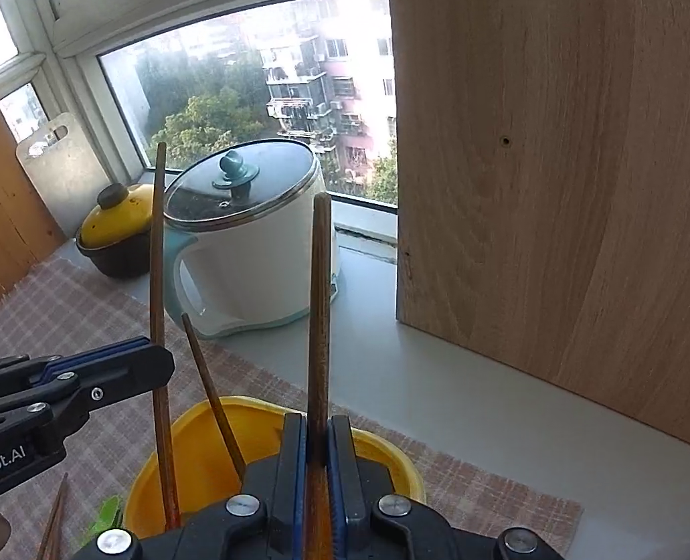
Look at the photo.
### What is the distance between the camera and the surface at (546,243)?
about 288 mm

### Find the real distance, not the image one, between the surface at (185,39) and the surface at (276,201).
about 375 mm

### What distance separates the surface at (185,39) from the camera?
about 508 mm

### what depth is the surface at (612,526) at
about 236 mm

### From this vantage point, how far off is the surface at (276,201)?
about 356 mm

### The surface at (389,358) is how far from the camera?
about 398 mm

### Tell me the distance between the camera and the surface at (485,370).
about 371 mm

